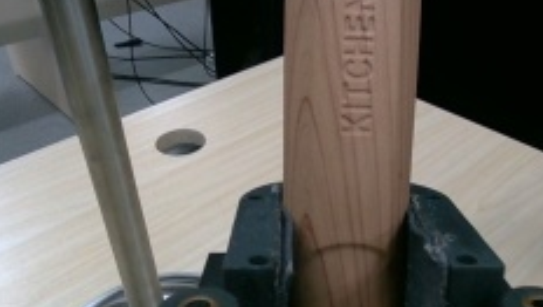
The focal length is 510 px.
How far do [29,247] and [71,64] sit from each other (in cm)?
26.8

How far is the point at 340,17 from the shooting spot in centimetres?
8.8

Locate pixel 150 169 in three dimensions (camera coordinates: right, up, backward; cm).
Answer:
(-11.4, -1.6, -49.2)

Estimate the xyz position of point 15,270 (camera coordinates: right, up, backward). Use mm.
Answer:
(-191, -88, -383)

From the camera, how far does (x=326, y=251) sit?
91 mm

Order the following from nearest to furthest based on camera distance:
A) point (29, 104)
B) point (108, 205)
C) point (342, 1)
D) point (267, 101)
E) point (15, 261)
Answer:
point (342, 1), point (108, 205), point (15, 261), point (267, 101), point (29, 104)

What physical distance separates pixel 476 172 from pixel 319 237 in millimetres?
423

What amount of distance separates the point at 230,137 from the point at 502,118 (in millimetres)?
680

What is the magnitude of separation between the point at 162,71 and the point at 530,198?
1.833 meters

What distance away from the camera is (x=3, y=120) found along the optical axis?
1.962 meters

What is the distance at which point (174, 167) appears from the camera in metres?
0.494

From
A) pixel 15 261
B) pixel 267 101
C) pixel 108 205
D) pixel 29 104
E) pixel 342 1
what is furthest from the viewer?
pixel 29 104

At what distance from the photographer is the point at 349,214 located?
3.55 inches

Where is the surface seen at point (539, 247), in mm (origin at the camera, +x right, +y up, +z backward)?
(215, -75, -389)

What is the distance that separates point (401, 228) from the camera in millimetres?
93

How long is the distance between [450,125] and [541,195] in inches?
5.16

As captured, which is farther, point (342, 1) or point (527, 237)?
point (527, 237)

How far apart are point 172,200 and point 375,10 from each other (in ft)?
1.266

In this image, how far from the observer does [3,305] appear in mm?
354

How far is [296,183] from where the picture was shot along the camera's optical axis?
94mm

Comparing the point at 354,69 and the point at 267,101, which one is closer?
the point at 354,69

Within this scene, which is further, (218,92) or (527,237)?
(218,92)

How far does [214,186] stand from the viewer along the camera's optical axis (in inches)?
18.48
